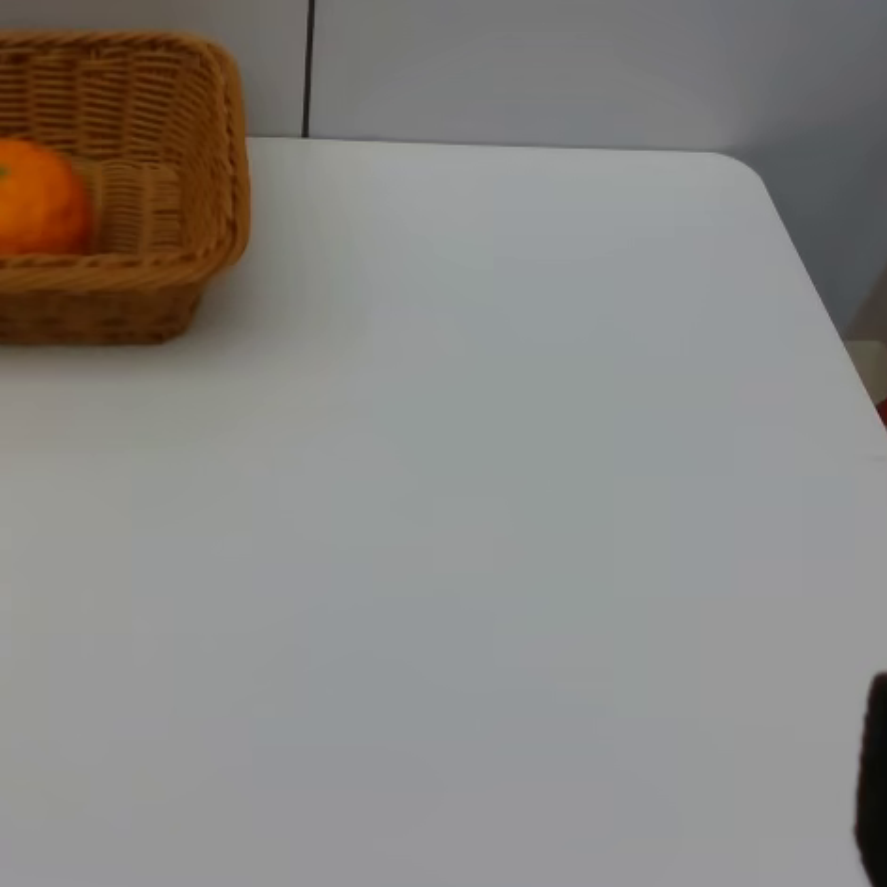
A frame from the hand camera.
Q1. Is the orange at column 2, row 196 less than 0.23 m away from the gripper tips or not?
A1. no

